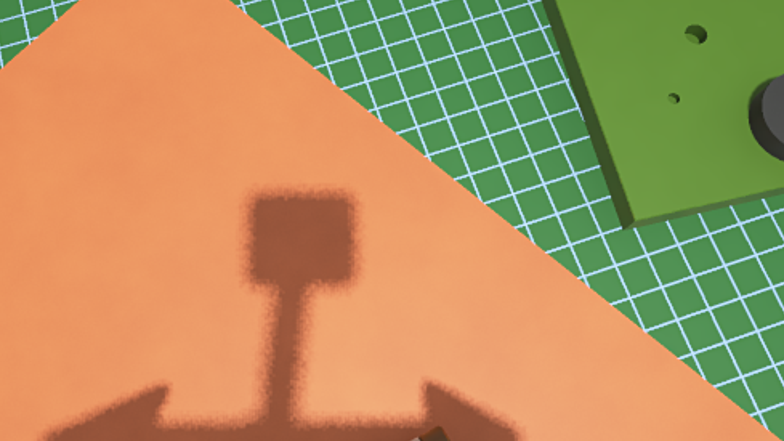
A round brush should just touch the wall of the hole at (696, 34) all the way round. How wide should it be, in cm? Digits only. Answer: 1.1
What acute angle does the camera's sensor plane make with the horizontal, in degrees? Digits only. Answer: 17
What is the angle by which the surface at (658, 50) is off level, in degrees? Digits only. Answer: 0
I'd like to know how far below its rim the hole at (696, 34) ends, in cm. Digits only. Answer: 0.8
